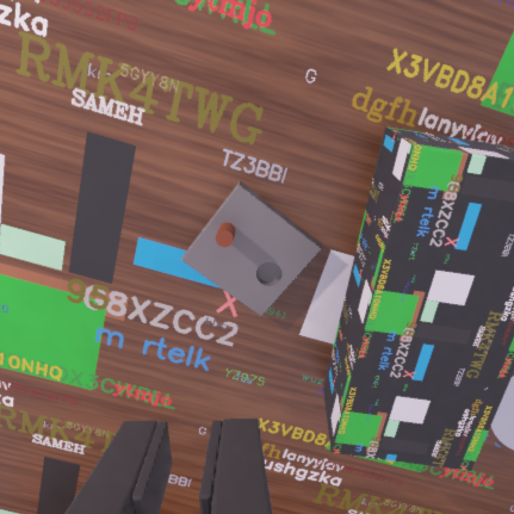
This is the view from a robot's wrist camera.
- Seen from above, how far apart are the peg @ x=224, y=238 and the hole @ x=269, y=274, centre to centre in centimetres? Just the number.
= 4
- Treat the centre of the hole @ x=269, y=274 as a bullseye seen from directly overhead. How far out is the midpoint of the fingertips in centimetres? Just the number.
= 5
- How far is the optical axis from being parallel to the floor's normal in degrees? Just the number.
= 22
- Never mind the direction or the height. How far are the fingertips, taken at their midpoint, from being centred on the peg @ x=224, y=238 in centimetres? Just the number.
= 3
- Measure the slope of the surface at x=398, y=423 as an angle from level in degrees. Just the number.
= 0
